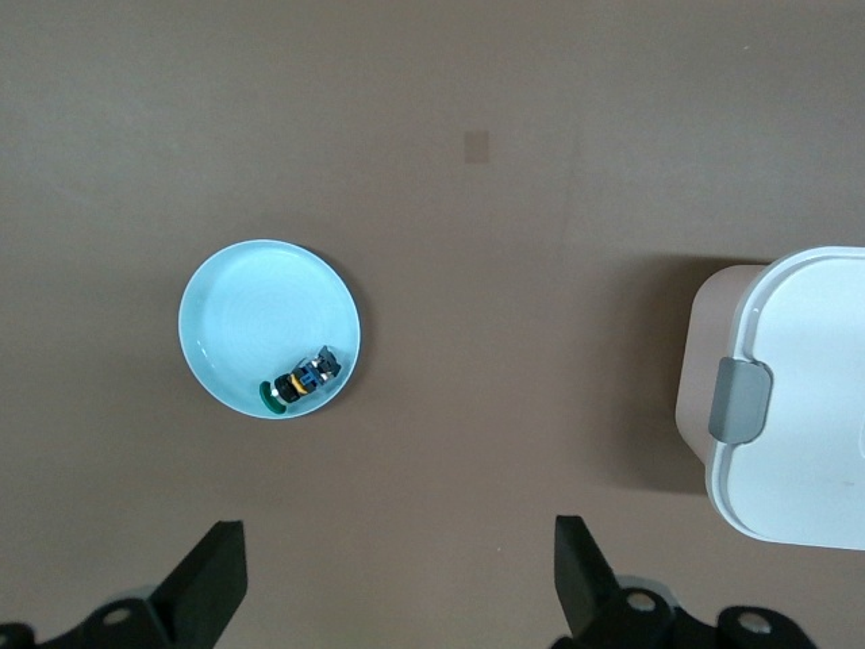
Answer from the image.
The blue plate sits fifty-four centimetres from the camera.
The true width of the blue plate is nineteen centimetres.
The image puts the green cap at a depth of fifty-one centimetres.
The vector from the green cap seen at (300, 380) to the blue plate seen at (250, 318) has a length of nine centimetres.
